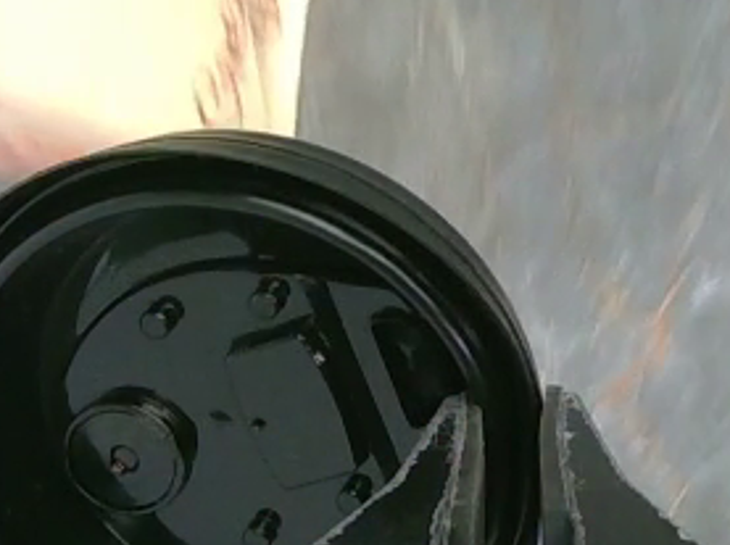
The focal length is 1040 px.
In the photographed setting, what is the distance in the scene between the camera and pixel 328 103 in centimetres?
35.5

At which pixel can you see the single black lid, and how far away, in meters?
(198, 369), 0.157 meters

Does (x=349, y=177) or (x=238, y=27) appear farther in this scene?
(x=238, y=27)

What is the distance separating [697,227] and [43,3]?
0.189 metres

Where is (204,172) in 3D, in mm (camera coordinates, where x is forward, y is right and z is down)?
(132, -19, -12)

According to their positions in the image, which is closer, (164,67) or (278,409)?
(278,409)

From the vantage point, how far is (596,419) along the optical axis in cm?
31.5

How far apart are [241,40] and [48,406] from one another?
18.0cm

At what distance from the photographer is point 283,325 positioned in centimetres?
15.2

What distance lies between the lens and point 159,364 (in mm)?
158

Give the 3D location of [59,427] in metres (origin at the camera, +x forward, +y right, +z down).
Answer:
(0.163, -0.045, 0.023)

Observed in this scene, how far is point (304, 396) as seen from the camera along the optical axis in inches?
6.13

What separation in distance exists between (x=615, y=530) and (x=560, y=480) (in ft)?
0.054

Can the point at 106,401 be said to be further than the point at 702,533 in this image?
No

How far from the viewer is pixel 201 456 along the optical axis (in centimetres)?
16.3

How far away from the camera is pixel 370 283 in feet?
0.483

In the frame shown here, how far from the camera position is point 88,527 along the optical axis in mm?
167

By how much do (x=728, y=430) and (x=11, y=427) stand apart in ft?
0.707
